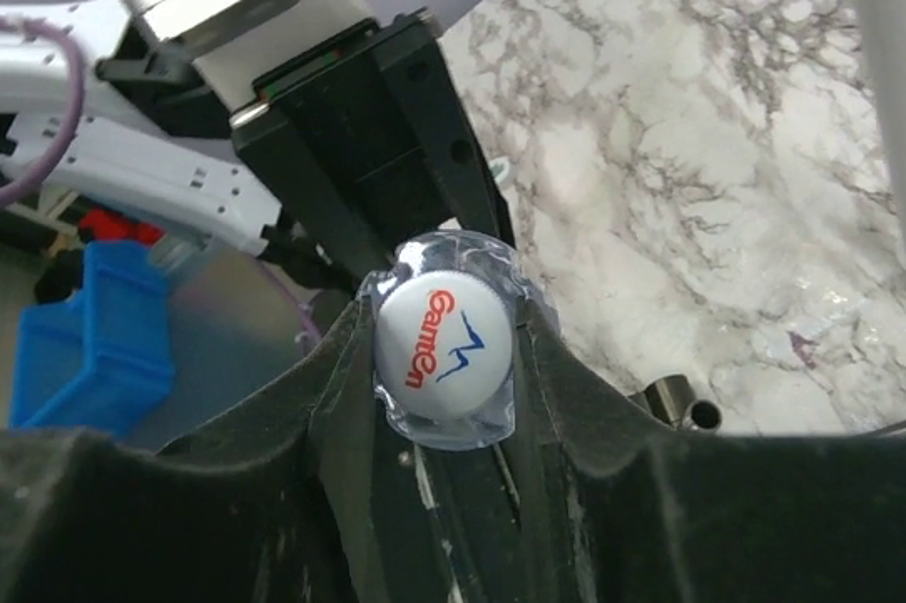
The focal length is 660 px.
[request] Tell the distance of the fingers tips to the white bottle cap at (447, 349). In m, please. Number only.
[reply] 0.019
